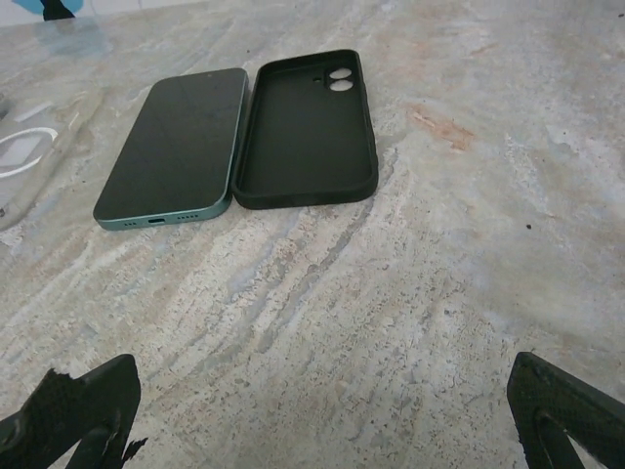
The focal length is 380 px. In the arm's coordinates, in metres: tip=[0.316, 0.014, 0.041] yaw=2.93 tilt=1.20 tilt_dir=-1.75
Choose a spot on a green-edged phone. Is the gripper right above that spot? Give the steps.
Green-edged phone: at (181, 147)
Going straight down, the gripper lands at: (336, 420)
Gap right in the image: about -0.084 m
Gap up in the image: about 0.149 m
Image right, in the arm's axes = (cos(yaw), sin(yaw)) = (cos(2.93), sin(2.93)) = (-0.978, 0.210)
Image up, in the arm's axes = (-sin(yaw), cos(yaw)) = (-0.210, -0.978)
Move = gap right * image right + gap up * image up = -0.084 * (-0.978, 0.210) + 0.149 * (-0.210, -0.978) = (0.051, -0.163) m
Target = tip + move = (0.316, 0.014) + (0.051, -0.163) = (0.367, -0.149) m
Length of the move = sqrt(0.051^2 + (-0.163)^2) = 0.171 m
Lined up (within 0.02 m)? 0.171 >= 0.02, so no
